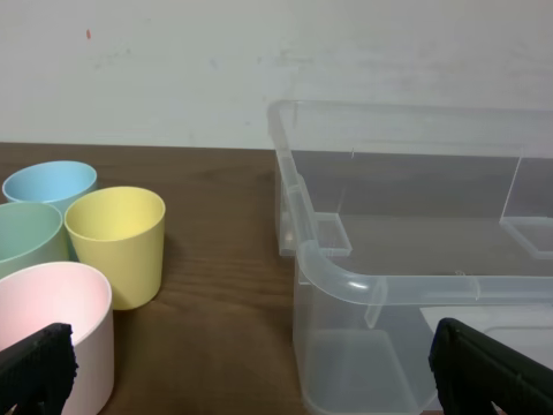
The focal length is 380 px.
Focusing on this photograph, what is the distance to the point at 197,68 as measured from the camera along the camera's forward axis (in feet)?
1.751

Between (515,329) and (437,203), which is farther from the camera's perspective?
(437,203)

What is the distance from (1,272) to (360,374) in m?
0.229

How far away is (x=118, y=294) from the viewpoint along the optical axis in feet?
0.950

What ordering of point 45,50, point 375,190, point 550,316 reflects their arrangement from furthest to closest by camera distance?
point 45,50, point 375,190, point 550,316

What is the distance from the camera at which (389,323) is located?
0.619 ft

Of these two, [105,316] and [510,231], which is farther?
[510,231]

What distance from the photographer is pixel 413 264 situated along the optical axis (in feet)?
1.279

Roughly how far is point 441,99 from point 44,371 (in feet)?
2.028

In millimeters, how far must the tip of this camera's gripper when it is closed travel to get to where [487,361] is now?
54

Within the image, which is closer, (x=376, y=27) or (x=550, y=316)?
(x=550, y=316)

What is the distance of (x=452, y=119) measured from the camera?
1.362 ft

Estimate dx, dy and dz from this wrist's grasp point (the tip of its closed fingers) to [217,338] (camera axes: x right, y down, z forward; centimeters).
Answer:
(-3.8, 6.9, 19.8)

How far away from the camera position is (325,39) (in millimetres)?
526

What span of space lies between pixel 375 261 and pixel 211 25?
376 millimetres

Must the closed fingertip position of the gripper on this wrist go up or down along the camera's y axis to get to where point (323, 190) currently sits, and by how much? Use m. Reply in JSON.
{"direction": "up", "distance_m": 0.053}

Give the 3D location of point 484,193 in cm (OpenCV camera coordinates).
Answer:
(24.3, -1.7, 46.0)

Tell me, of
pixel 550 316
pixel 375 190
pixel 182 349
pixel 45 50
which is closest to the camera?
pixel 550 316

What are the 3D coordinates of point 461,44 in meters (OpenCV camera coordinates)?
(0.256, -0.227, 0.541)

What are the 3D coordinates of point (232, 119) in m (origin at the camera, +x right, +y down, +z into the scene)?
(-0.070, -0.137, 0.578)

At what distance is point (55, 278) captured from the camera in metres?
0.232

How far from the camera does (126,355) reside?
0.271 metres

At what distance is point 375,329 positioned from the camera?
0.625 ft

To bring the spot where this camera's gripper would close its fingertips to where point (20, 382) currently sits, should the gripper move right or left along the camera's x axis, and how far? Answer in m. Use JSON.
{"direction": "left", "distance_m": 0.042}

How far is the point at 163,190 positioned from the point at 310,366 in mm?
330

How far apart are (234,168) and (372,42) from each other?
0.262 meters

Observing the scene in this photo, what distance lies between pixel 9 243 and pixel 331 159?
0.315m
